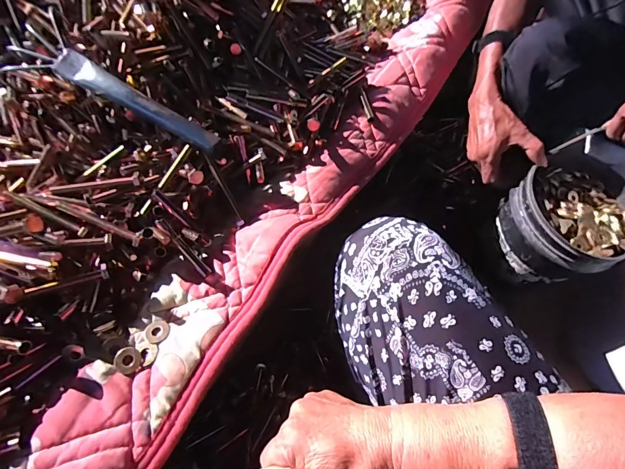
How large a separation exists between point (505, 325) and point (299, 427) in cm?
20.2

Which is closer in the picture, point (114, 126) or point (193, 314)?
point (193, 314)

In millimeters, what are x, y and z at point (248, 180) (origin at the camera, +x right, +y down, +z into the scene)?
(-88, -74, 492)

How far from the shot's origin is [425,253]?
0.333 meters

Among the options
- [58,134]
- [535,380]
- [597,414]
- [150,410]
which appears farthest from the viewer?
[58,134]

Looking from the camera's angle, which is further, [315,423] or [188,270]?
[188,270]

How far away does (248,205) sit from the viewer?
1.508ft

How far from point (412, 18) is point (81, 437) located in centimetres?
77.3

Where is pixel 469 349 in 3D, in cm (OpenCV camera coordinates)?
(13.3, 9.7, 30.2)

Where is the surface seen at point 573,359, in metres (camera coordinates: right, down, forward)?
(0.521, 0.249, 0.711)

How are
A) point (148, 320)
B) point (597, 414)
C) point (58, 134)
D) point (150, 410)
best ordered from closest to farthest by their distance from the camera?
point (597, 414), point (150, 410), point (148, 320), point (58, 134)

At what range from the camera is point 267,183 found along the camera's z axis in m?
0.484

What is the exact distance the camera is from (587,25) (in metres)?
0.479

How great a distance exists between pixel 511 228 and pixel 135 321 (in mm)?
530

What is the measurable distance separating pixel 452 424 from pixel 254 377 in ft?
1.665

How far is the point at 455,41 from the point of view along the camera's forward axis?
0.637 meters

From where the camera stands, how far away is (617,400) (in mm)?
230

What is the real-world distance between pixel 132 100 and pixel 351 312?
0.350 m

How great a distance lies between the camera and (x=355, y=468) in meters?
0.242

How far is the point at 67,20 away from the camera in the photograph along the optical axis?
0.500 m

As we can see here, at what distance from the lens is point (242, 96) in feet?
1.595

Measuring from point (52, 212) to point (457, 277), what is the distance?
0.431 m
